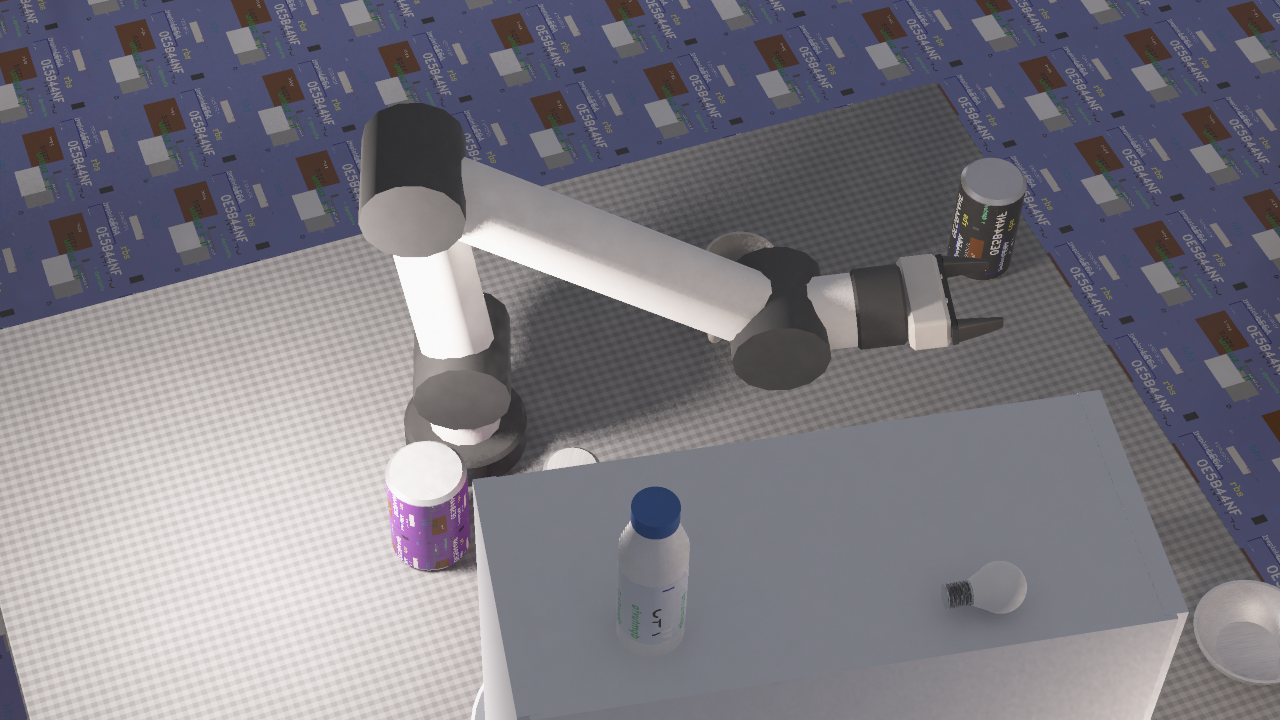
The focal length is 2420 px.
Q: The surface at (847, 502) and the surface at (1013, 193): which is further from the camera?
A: The surface at (1013, 193).
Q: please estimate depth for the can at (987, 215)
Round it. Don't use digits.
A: Two hundred forty-two centimetres.
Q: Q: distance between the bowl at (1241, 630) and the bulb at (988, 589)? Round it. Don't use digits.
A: Seventy-seven centimetres.
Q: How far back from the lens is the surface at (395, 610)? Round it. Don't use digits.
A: Two hundred twenty-three centimetres.
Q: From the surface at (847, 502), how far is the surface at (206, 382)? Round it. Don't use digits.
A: Ninety-six centimetres.
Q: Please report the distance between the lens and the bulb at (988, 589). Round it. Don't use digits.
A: One hundred fifty-four centimetres.
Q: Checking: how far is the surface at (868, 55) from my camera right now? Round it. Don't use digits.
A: Three hundred seventy-nine centimetres.
